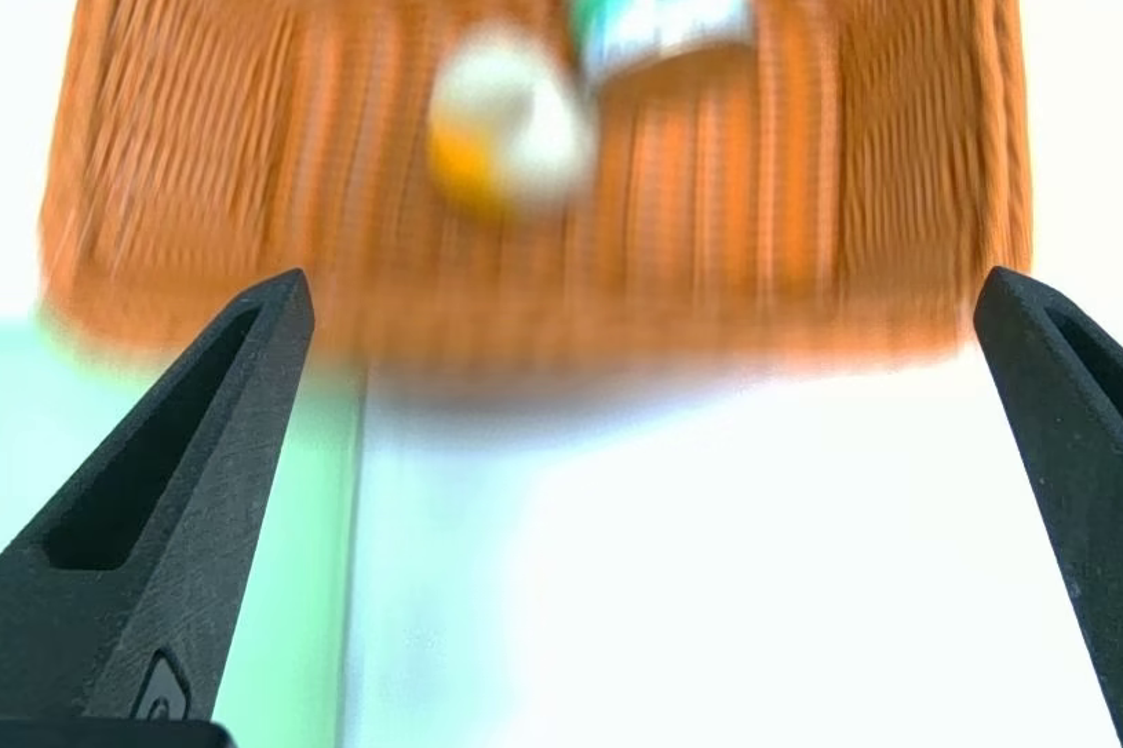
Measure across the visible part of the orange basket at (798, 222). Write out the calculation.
Actual size ≈ 29.0 cm
Edge pixels: (61, 103), (1023, 103)
Size in pixels = 1023 − 61 = 962 px
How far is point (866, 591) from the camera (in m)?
0.310
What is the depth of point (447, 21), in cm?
37.0
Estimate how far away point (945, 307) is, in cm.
24.3
